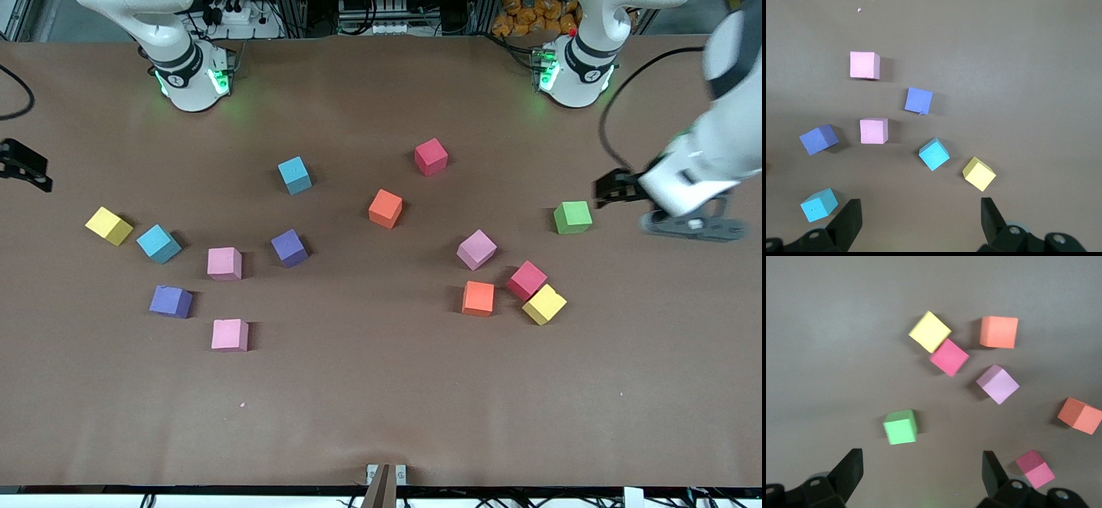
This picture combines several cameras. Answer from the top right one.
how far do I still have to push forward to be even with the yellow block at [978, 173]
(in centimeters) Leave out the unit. 37.2
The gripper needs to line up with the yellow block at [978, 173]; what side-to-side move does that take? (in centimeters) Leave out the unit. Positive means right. 13.2
